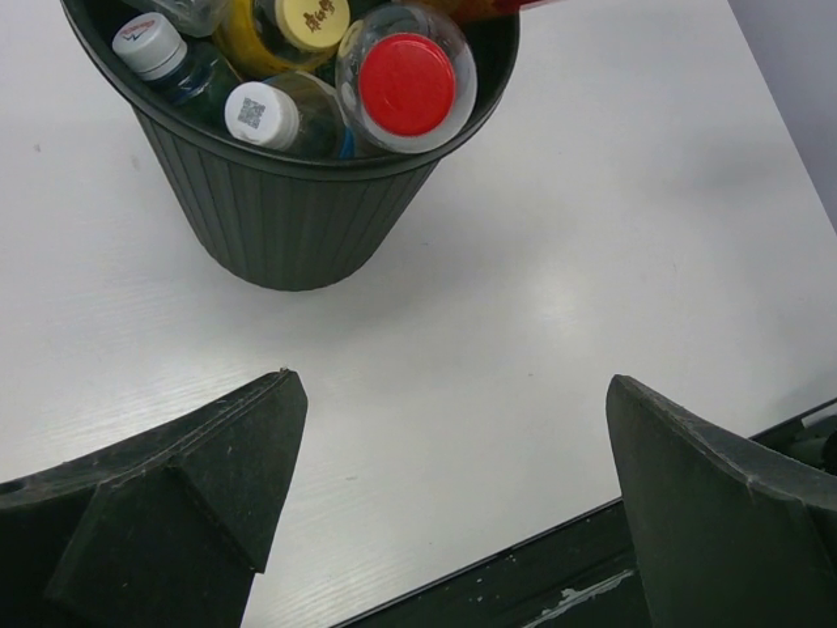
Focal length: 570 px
Which is horizontally closer to the image's right edge, the bottle at (187, 72) or the red cap at (407, 72)?
(A) the bottle (B) the red cap
B

Measured horizontally, which is nearer the left border of the photo: the bottle at (187, 72) or the red cap at (407, 72)?
(A) the bottle (B) the red cap
A

If the bottle at (187, 72) and the red cap at (407, 72) were towed in a line straight toward the camera, would the bottle at (187, 72) be in front?
(A) yes (B) no
B

